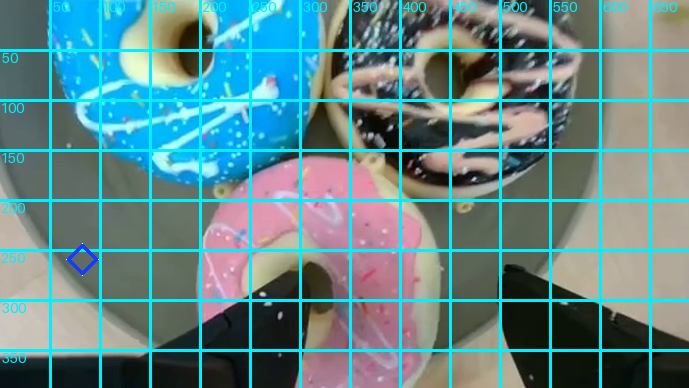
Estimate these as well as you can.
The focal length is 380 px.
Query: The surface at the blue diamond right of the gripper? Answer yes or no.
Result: no
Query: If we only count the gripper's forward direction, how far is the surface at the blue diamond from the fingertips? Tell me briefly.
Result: Looks like 2.4 cm.
